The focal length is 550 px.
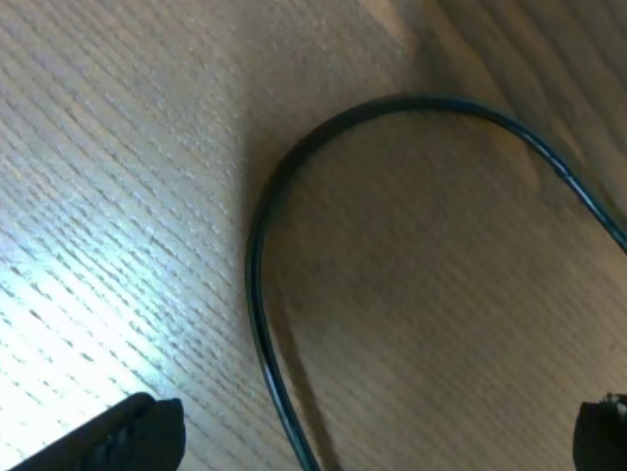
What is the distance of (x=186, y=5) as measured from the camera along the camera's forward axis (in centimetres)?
15.5

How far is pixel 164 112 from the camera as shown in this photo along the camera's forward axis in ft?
0.518

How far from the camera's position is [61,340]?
16.4cm

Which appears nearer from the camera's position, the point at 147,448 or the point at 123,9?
the point at 147,448

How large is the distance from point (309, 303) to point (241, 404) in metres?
0.037

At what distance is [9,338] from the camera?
162 millimetres

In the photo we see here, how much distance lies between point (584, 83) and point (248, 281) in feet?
0.405

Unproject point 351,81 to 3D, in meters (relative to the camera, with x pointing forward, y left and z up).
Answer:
(0.161, -0.012, 0.045)

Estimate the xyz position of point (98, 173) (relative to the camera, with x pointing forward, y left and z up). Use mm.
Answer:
(159, 58, 17)

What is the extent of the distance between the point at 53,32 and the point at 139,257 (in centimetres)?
6.3

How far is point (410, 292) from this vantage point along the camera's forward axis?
172 mm

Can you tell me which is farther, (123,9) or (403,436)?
(403,436)

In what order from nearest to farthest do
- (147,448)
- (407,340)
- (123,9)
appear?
(147,448), (123,9), (407,340)

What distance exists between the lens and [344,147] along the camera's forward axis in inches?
6.45

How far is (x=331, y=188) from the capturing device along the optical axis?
0.165 m

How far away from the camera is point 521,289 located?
175 millimetres

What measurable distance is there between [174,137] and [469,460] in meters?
0.140

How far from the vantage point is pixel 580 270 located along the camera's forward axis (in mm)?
176

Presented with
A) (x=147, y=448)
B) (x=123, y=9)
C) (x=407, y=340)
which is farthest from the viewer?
(x=407, y=340)

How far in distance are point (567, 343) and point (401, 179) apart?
0.269 feet

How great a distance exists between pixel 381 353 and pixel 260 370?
38mm

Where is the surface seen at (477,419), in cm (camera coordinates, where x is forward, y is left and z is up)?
(18.0, -5.6, -6.2)

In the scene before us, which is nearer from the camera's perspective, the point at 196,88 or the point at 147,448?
the point at 147,448
